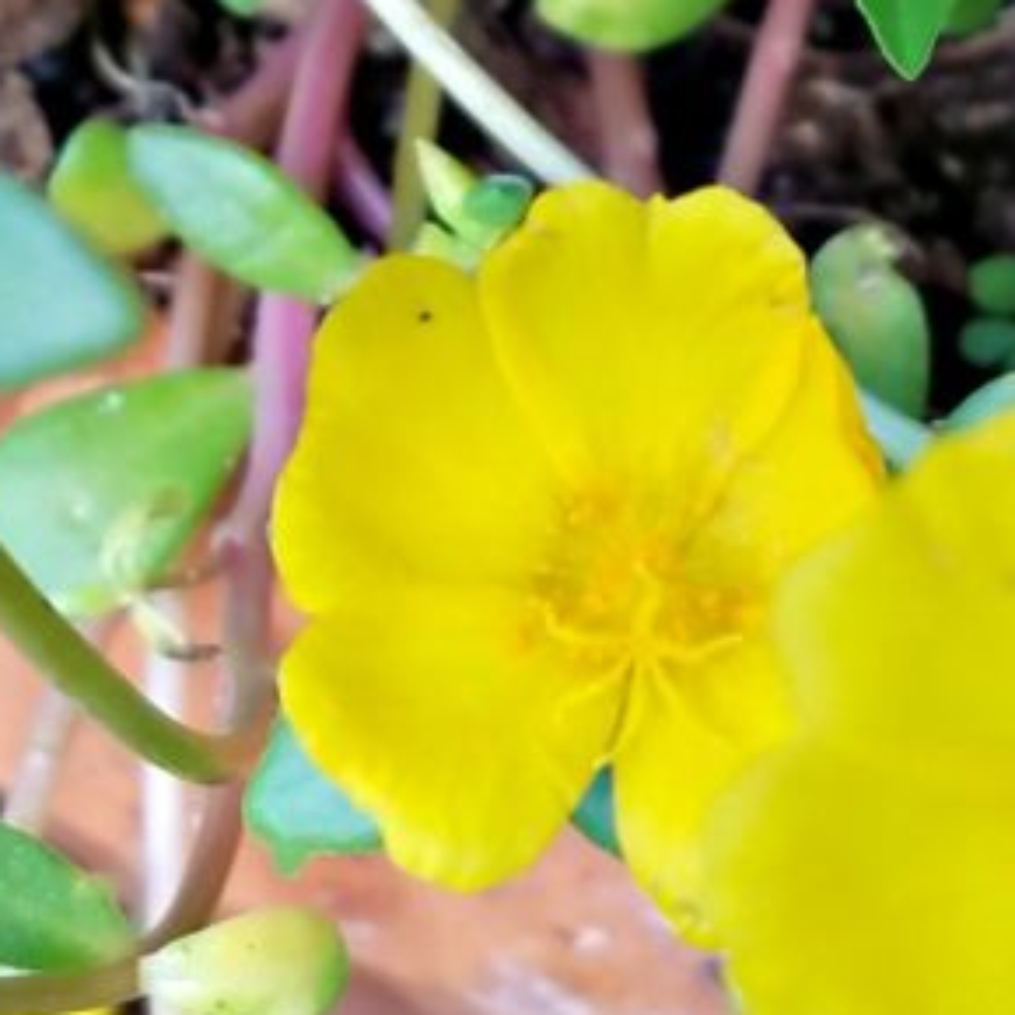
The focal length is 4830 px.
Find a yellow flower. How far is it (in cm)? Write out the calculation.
Location: (565, 533)
Edge pixels: (435, 876), (694, 194)
Size in pixels = √((694 − 435)² + (876 − 194)²) = 730 px
Physical size ≈ 3.2 cm
Depth = focal length × physical size / size in pixels = 4830 × 3.2 / 730 = 21.2 cm
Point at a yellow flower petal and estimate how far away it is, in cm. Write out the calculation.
Location: (453, 729)
Edge pixels: (299, 642), (579, 799)
Size in pixels = √((579 − 299)² + (799 − 642)²) = 321 px
Physical size ≈ 1.4 cm
Depth = focal length × physical size / size in pixels = 4830 × 1.4 / 321 = 21.1 cm
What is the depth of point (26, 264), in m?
0.179
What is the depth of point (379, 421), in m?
0.210
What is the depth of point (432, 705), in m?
0.210
